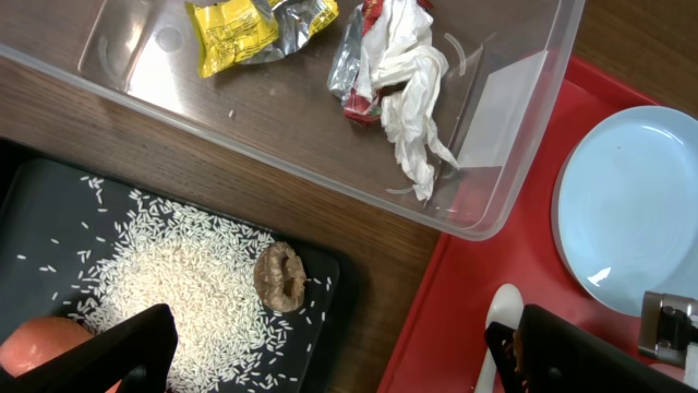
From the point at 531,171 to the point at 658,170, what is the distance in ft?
0.432

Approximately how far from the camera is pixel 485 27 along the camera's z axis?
30.7cm

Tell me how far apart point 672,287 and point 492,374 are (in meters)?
0.196

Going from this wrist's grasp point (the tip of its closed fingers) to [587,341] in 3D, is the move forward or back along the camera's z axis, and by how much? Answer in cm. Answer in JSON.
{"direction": "back", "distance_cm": 2.4}

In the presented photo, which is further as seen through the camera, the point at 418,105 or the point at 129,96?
the point at 129,96

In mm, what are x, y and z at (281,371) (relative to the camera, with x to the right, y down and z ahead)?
(-54, 139, 281)

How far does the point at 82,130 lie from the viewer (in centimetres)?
25.9

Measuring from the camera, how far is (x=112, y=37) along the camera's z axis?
264 mm

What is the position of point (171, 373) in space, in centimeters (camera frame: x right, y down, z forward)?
(-13.5, 13.4, 26.6)

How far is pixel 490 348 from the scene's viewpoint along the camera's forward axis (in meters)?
0.279

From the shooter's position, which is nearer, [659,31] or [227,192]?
[227,192]

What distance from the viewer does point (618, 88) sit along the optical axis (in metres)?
0.314

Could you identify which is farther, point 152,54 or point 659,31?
point 659,31

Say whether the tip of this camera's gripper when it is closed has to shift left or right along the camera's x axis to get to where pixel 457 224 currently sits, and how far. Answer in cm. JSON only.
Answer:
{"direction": "right", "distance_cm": 6.8}

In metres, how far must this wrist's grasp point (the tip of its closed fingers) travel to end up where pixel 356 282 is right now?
0.200

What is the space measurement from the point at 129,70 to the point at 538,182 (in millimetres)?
349

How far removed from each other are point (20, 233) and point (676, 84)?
22.62 inches

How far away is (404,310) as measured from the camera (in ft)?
0.979

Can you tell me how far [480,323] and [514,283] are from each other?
4.7 centimetres

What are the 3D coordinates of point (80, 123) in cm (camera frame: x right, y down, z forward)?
(-20.0, -5.5, 25.9)

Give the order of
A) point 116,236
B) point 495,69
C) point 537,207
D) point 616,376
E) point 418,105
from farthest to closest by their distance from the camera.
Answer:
point 537,207 → point 495,69 → point 116,236 → point 418,105 → point 616,376

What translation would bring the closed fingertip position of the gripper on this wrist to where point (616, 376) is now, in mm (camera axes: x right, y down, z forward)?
(48, -2, -34)

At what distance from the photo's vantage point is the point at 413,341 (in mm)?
297

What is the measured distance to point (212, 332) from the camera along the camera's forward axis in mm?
270

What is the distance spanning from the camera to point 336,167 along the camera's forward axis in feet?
0.947

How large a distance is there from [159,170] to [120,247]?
2.48 inches

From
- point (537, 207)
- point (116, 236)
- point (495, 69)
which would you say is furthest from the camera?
point (537, 207)
